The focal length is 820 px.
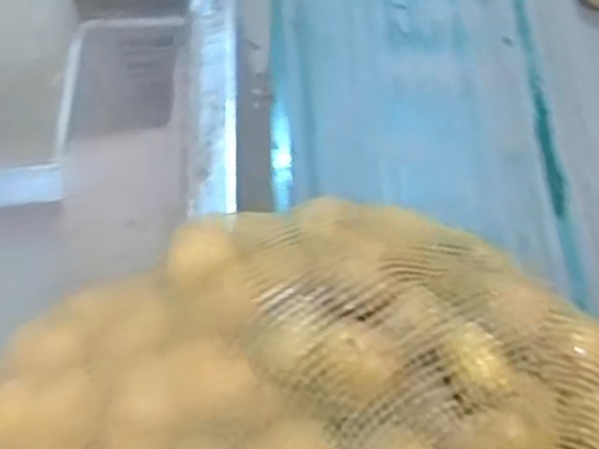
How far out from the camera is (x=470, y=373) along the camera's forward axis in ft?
1.675

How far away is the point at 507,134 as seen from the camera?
2.376ft

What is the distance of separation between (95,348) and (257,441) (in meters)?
0.177

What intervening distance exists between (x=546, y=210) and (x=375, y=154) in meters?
0.151

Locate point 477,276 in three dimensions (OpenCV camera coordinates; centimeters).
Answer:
(12.0, 3.4, 56.0)

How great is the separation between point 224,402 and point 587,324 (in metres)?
0.236

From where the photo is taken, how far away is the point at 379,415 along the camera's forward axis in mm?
497

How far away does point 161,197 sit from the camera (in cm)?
84.6

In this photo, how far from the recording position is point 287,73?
29.29 inches

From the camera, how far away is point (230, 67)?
704 mm

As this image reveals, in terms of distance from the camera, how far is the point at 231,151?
0.671 metres

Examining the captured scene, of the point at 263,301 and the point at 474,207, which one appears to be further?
the point at 474,207

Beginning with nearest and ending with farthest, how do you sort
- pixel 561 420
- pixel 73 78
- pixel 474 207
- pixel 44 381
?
pixel 561 420
pixel 44 381
pixel 474 207
pixel 73 78

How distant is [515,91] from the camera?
74.4 cm

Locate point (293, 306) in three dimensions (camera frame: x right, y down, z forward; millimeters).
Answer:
(-4, 51, 522)

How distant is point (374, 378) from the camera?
504 millimetres

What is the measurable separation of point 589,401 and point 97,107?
1087mm

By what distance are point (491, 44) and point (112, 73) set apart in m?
0.830

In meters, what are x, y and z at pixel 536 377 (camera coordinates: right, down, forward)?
(0.143, 0.091, 0.508)

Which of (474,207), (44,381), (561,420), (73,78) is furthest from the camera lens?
(73,78)

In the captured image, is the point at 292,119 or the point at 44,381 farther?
the point at 292,119

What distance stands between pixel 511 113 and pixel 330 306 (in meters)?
0.310

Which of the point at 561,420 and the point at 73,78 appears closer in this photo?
the point at 561,420
